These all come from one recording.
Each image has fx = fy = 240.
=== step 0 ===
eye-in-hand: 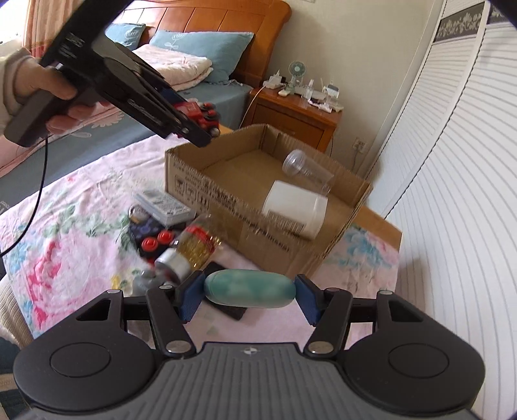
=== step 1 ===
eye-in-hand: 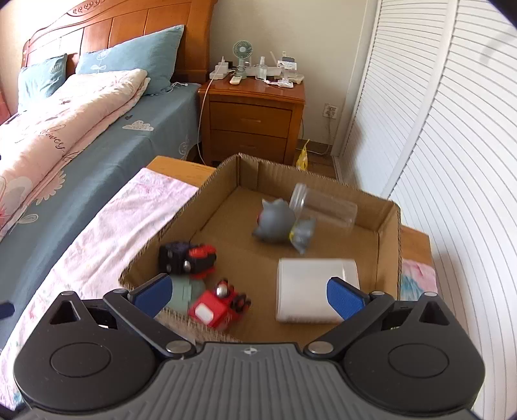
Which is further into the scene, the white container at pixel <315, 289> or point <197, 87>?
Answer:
point <197, 87>
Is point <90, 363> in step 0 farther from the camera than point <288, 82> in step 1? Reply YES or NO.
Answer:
NO
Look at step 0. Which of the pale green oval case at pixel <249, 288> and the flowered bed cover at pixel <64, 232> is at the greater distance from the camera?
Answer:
the flowered bed cover
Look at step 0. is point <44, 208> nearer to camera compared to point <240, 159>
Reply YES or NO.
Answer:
YES
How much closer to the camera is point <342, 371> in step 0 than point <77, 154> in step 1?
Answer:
0.564 meters
